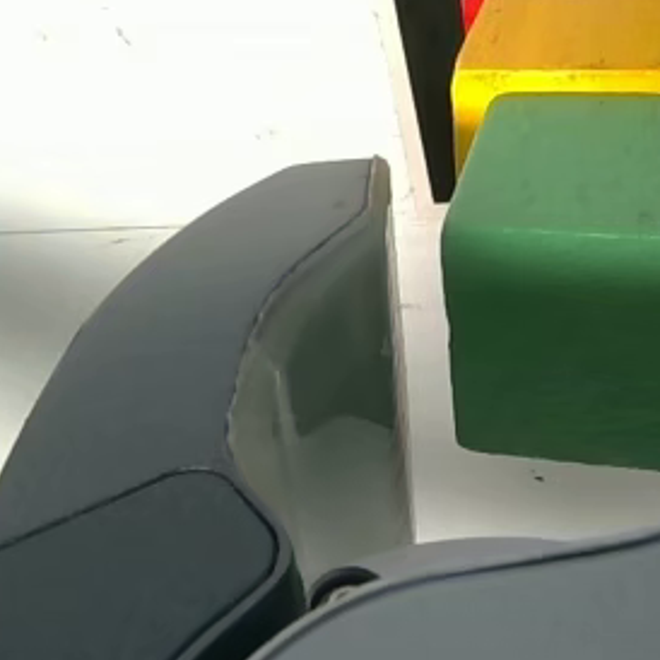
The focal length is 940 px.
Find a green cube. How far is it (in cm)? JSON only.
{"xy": [605, 237], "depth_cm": 11.2}
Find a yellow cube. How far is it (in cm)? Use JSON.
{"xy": [588, 39], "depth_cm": 15.5}
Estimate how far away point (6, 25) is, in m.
0.261
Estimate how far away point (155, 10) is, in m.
0.248
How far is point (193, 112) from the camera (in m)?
0.263
